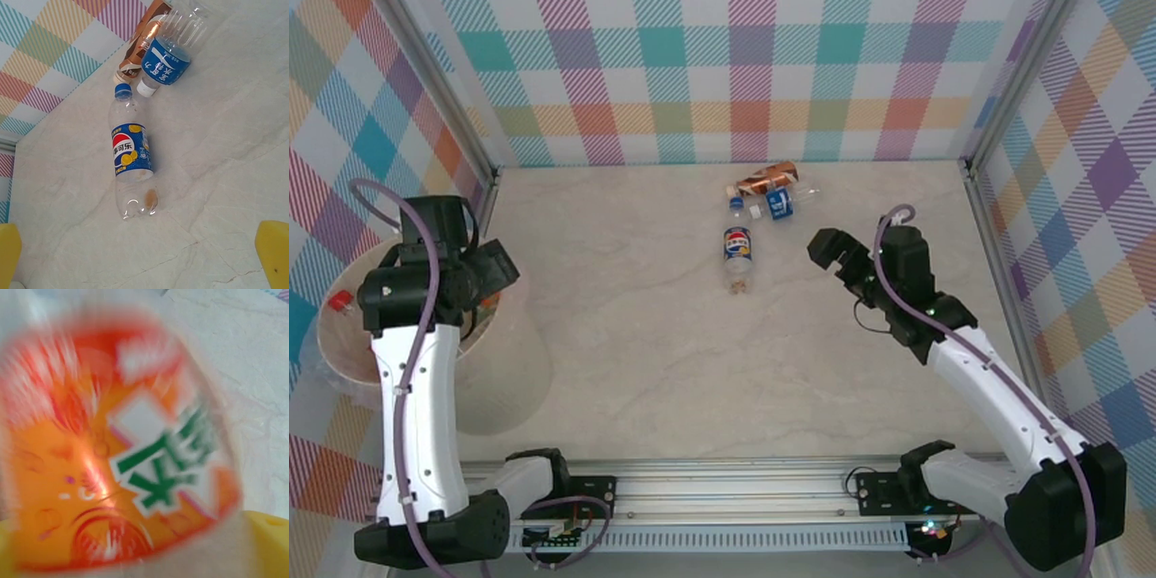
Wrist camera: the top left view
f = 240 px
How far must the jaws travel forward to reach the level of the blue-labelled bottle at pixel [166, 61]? 29.8cm
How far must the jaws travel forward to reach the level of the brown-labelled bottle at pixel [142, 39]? 36.4cm
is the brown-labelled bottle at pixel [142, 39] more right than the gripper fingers Yes
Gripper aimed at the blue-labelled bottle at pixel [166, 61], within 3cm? No
